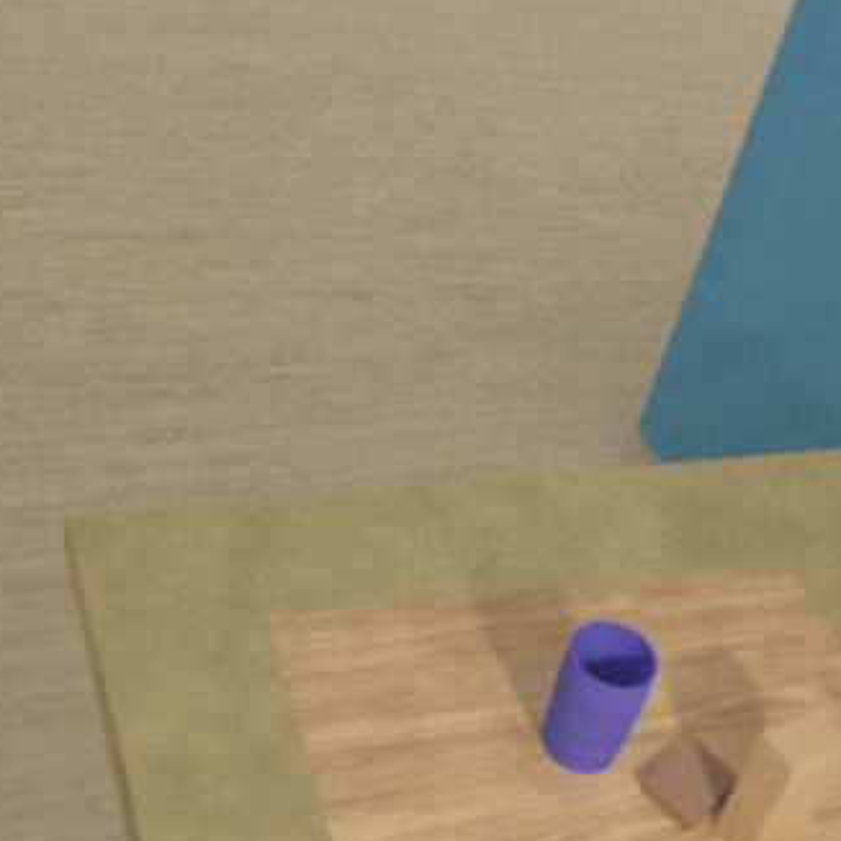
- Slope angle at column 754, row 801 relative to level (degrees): 90 deg
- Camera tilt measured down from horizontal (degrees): 37 deg
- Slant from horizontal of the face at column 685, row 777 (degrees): 0 deg
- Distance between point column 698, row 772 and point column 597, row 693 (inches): 5 inches
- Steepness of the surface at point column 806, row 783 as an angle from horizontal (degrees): 90 deg
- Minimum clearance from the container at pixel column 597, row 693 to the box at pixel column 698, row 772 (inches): 1 inch
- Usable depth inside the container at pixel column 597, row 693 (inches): 4 inches
